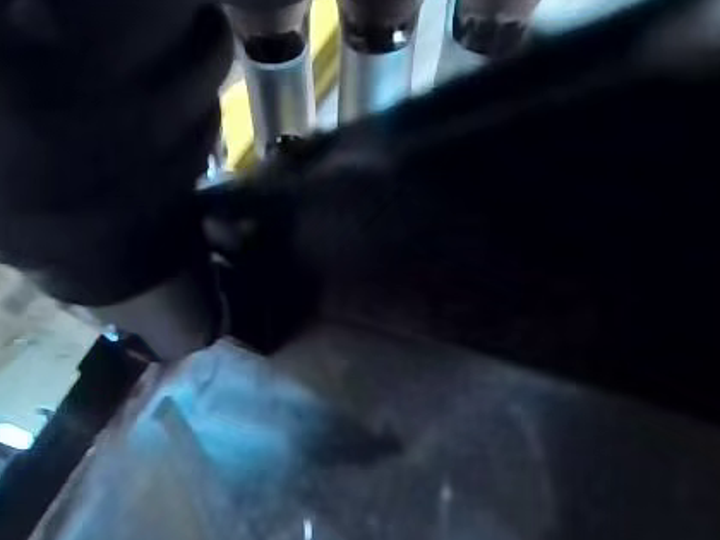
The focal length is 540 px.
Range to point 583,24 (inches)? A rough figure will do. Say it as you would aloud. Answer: four inches
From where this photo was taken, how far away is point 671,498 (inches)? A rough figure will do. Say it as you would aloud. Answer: three inches
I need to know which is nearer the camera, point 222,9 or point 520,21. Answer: point 222,9
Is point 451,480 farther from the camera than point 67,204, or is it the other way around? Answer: point 451,480
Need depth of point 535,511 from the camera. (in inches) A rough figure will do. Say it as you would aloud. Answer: four inches
